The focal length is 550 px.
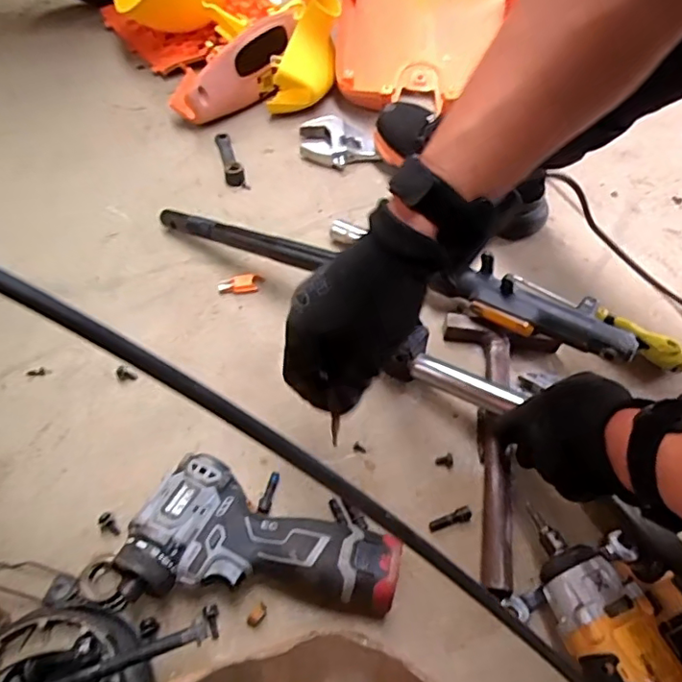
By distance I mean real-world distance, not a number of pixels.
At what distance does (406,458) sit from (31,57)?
0.985 metres

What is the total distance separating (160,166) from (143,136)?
90 mm

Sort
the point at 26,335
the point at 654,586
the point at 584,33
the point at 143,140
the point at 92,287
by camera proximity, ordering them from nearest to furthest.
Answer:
the point at 584,33
the point at 654,586
the point at 26,335
the point at 92,287
the point at 143,140

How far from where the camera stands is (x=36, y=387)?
0.550 metres

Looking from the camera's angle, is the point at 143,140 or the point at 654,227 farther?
the point at 143,140

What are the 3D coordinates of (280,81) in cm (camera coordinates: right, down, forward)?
(-9.2, -39.3, 82.8)

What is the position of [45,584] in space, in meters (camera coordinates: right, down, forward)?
(-0.233, 0.192, 0.433)

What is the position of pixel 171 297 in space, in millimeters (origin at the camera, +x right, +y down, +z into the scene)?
(-195, -50, 631)

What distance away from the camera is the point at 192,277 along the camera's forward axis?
65.2cm

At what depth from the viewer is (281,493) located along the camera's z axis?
1.566 ft

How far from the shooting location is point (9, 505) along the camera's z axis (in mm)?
476

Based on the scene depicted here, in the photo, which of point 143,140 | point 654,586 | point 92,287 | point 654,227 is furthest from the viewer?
point 143,140

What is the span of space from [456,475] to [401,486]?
0.169 ft

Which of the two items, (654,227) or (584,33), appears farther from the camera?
(654,227)

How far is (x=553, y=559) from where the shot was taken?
417 millimetres

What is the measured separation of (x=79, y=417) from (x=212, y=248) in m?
0.251

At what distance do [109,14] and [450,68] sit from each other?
25.45 inches

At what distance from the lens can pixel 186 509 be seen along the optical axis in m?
0.416

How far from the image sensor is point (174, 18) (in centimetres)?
96.0

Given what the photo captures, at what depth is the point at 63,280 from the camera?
63.5 cm

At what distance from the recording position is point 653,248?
27.93 inches

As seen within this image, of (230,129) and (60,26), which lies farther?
(60,26)

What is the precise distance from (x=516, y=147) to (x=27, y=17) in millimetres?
1170
